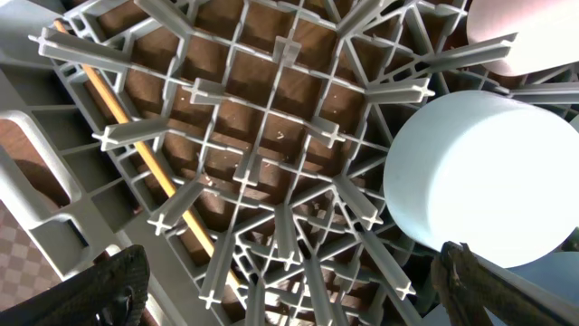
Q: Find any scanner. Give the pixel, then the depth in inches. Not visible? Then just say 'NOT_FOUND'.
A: NOT_FOUND
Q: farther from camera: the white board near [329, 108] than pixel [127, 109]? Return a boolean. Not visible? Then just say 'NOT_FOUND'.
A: NOT_FOUND
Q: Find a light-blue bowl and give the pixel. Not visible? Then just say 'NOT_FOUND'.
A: [488, 172]
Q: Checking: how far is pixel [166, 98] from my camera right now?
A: 8.8 in
